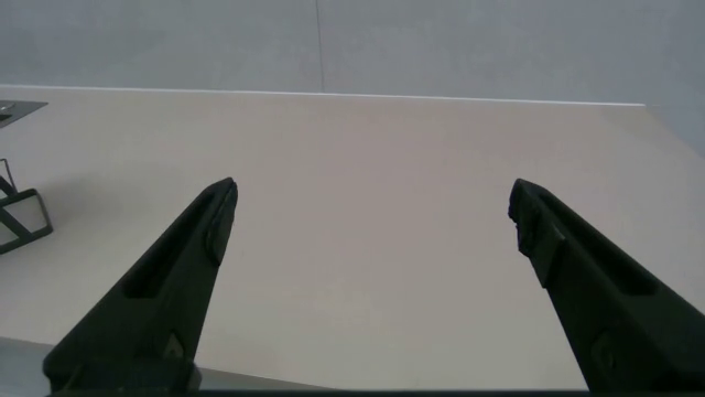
Tell me which of the point at <489, 116> and the point at <38, 29> sits nearer to the lens. Use a full sentence.

Depth-wise, of the point at <489, 116> and the point at <38, 29>, the nearer is the point at <489, 116>.

The point at <390, 259> — depth? Use a full sentence.

The point at <390, 259> has a depth from the camera of 37.3 centimetres.

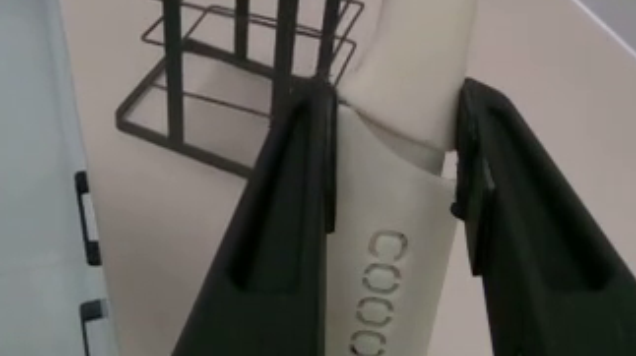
Tell me which of the point at <144, 91> and the point at <341, 231> sits nearer to the lens. Use a full sentence.

Depth-wise, of the point at <144, 91> and the point at <341, 231>, the nearer is the point at <341, 231>.

The point at <16, 63> — depth? Use a full sentence.

The point at <16, 63> has a depth from the camera of 141.8 centimetres.

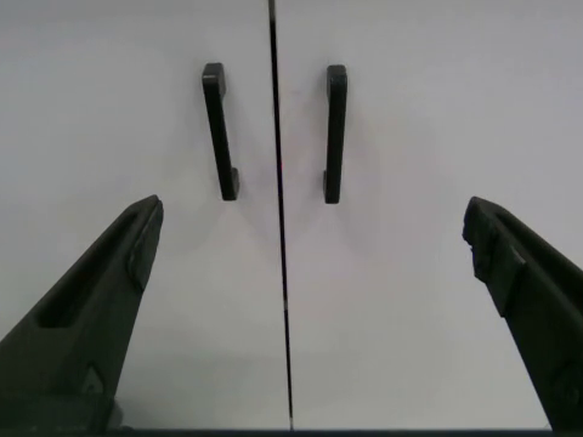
Tell me which of the point at <243, 54> and the point at <351, 262> sits nearer to the lens. Use a full sentence.

Depth-wise, of the point at <243, 54> and the point at <351, 262>, the nearer is the point at <243, 54>.

The point at <579, 182> — depth? Use a full sentence.

The point at <579, 182> has a depth from the camera of 28.7 centimetres.

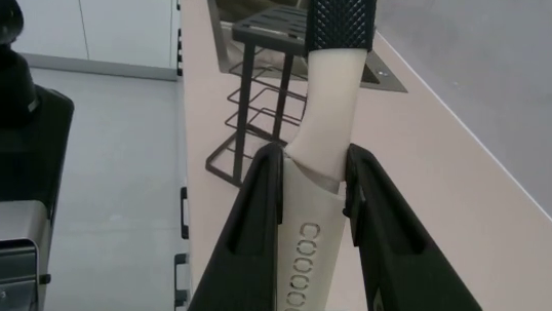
Tell me which of the point at <309, 239> and the point at <55, 170> sits nearer to the lens. Use a full sentence.

Depth-wise, of the point at <309, 239> and the point at <55, 170>, the nearer is the point at <309, 239>.

The point at <334, 228> — depth? Use a full sentence.

The point at <334, 228> has a depth from the camera of 12.0 centimetres.

